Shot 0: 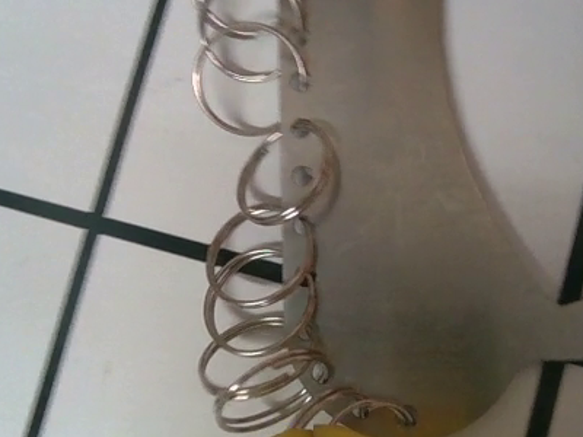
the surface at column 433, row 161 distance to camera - 4.5 in.
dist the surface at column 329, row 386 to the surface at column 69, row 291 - 2.5 in.
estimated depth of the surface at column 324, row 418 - 4.3 in.
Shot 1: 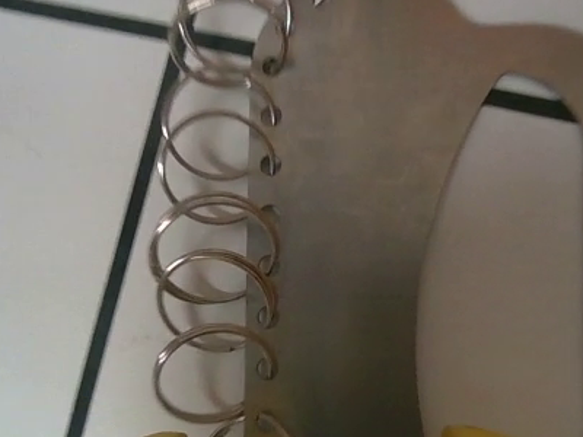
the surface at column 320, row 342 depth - 4.4 in.
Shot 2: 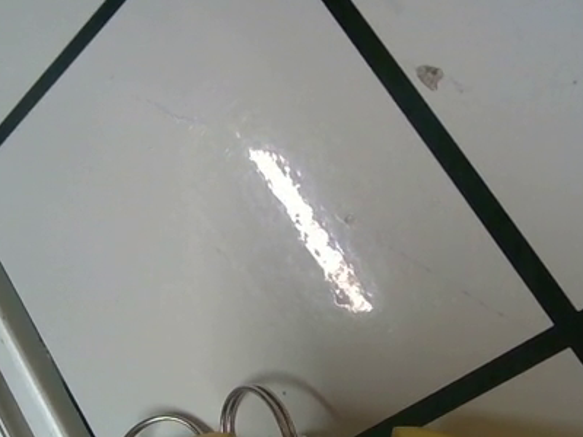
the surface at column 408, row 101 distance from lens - 3.8 in.
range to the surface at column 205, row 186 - 4.4 in.
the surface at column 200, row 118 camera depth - 4.4 in.
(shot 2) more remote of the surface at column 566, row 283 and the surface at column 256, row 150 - The surface at column 256, row 150.
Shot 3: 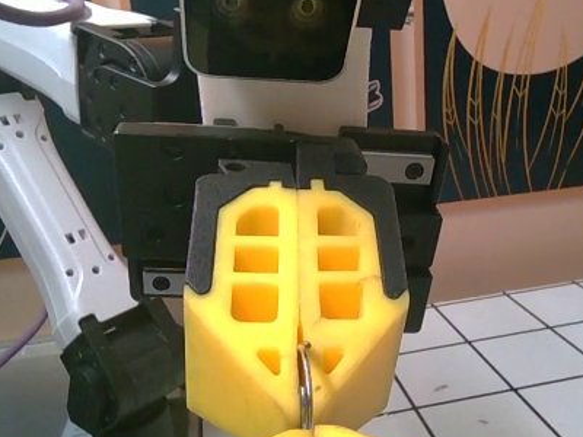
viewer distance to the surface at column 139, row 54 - 11.1 in.
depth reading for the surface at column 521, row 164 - 31.2 in.
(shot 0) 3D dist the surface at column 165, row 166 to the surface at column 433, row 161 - 2.3 in.
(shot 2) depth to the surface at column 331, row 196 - 4.0 in.
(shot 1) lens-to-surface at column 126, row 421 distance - 4.7 in.
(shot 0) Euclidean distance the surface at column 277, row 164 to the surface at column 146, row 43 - 1.7 in.
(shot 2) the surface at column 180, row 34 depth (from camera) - 4.5 in.
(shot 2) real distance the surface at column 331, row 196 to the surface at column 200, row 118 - 1.2 in.
